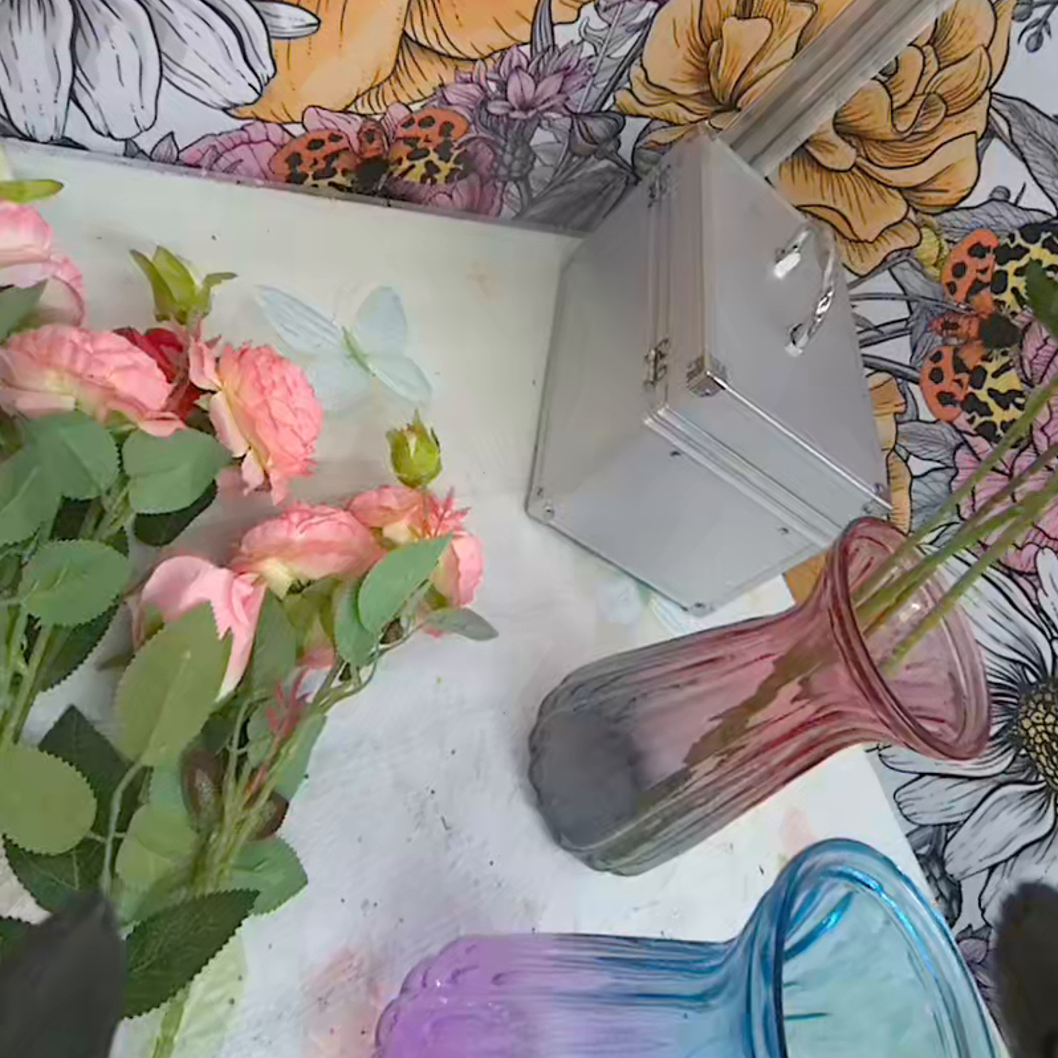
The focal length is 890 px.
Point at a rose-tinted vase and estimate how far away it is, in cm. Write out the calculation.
Position in the image: (674, 733)
Edge pixels: (529, 772), (964, 623)
Size in the image = sqrt((964 - 529)^2 + (772 - 623)^2) = 460 px
Actual size: about 22.8 cm
Depth = focal length * actual size / size in the image = 890 * 22.8 / 460 = 44.1 cm
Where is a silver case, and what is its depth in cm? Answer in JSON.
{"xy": [709, 451], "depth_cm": 51.5}
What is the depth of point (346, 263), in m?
0.58
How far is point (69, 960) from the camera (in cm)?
8.6
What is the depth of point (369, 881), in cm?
39.9
